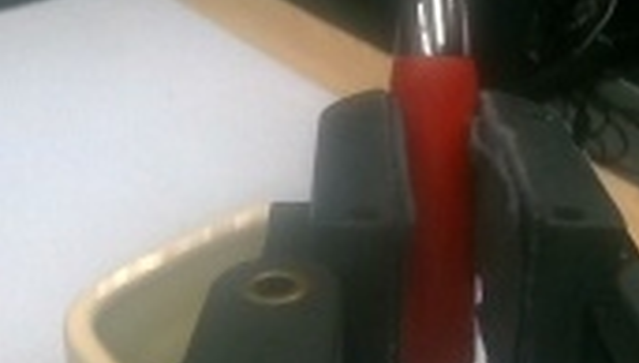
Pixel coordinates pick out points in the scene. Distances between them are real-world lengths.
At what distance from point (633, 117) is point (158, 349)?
5.942 feet

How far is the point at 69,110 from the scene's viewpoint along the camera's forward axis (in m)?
0.48

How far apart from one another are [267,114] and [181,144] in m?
0.06

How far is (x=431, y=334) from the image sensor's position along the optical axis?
0.10 meters

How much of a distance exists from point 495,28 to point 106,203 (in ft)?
4.41

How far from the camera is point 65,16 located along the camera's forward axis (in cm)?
57.6

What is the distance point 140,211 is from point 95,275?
0.05 m

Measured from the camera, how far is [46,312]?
1.164ft

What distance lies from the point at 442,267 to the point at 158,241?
12.12 inches

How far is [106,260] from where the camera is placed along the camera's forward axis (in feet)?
1.25

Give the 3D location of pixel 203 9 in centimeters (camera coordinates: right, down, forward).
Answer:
(-9.0, -13.6, 63.9)

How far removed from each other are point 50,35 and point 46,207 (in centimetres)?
18.5

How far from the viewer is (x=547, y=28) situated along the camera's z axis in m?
1.80

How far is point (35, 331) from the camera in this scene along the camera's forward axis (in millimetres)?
346

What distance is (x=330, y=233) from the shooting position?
0.08m

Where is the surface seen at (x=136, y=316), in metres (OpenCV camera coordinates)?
(-0.049, 0.036, 0.226)

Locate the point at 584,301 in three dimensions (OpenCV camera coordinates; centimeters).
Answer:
(2.6, 1.2, 7.8)

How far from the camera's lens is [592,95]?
6.312 feet
